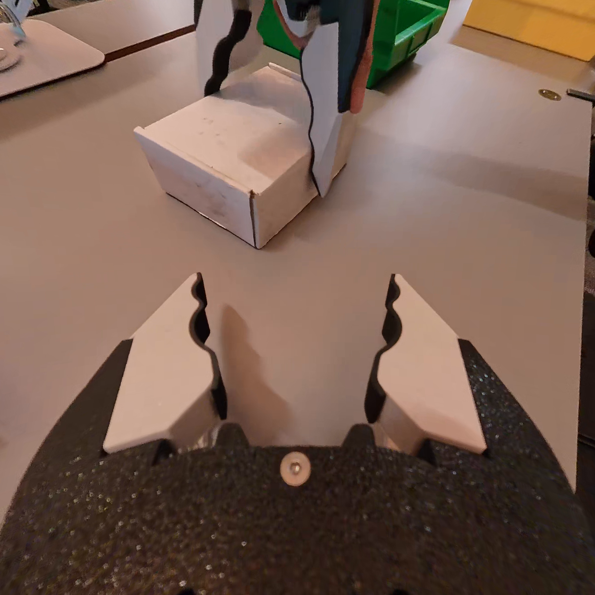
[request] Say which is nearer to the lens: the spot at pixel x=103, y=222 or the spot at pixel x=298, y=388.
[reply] The spot at pixel x=298, y=388 is in front.
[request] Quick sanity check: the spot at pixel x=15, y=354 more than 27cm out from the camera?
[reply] no
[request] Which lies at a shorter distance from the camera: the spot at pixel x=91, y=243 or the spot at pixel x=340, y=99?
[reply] The spot at pixel x=340, y=99 is closer.
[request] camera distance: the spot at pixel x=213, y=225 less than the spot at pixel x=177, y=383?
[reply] no
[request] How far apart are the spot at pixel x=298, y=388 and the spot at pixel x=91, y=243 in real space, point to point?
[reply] approx 19.0cm
